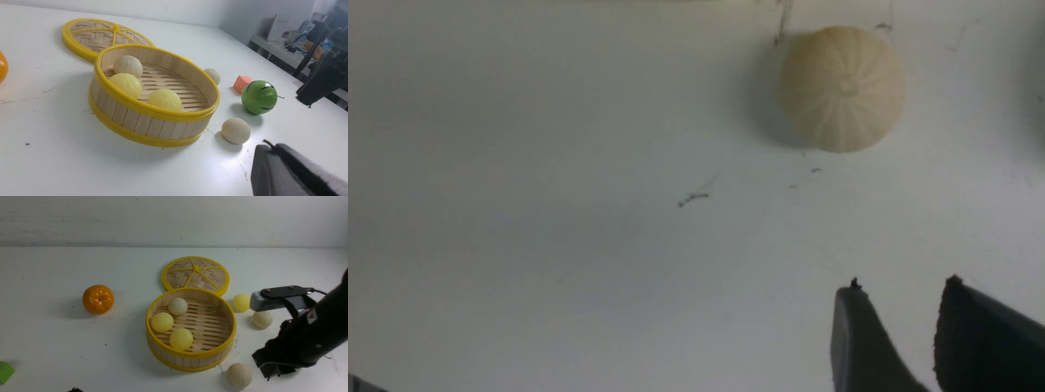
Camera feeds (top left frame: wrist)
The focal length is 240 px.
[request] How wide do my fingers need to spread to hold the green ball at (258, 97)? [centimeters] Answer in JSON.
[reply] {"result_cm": 7.5}
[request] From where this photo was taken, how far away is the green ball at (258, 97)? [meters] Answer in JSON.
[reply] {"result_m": 0.520}
